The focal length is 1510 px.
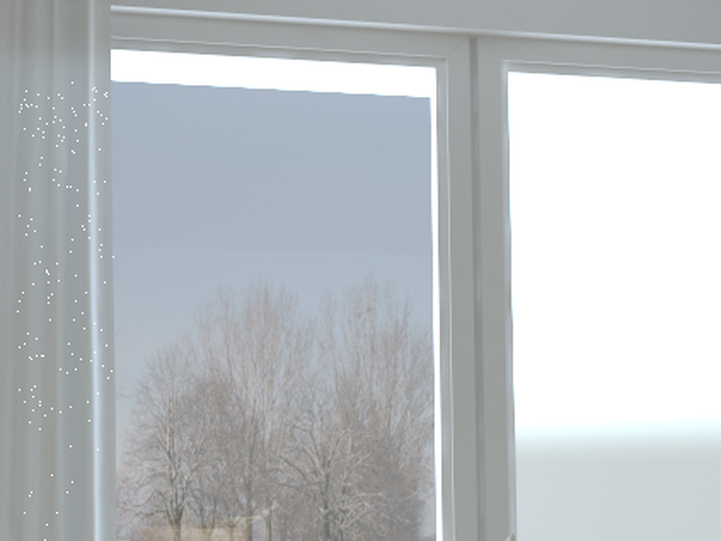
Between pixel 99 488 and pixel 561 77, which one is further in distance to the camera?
pixel 561 77

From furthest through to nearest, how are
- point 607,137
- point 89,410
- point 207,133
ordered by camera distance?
1. point 607,137
2. point 207,133
3. point 89,410

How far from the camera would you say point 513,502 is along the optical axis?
404 cm

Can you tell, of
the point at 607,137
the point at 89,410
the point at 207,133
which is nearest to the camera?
the point at 89,410

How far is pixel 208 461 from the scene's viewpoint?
3.88 m

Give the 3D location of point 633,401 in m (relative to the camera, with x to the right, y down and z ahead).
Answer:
(0.76, 0.37, 4.17)

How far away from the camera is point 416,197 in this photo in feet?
13.5

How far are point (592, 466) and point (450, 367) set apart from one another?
489mm

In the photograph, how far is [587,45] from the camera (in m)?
4.24

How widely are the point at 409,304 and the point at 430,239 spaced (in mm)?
187

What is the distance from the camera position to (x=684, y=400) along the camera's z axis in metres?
4.21

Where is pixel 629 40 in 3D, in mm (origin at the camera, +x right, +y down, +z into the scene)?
(752, -642, 4222)

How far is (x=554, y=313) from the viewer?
4.15 m

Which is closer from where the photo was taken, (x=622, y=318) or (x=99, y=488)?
(x=99, y=488)

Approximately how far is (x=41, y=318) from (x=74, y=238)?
0.74ft

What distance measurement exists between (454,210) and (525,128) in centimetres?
33

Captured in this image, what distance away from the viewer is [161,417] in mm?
3870

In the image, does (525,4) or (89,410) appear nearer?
(89,410)

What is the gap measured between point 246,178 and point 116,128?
1.18 ft

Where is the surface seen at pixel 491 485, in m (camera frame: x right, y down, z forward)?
(0.35, 0.57, 4.01)

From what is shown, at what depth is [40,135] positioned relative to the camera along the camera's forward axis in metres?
3.72

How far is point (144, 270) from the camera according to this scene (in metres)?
3.91

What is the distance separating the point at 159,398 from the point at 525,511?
3.39ft
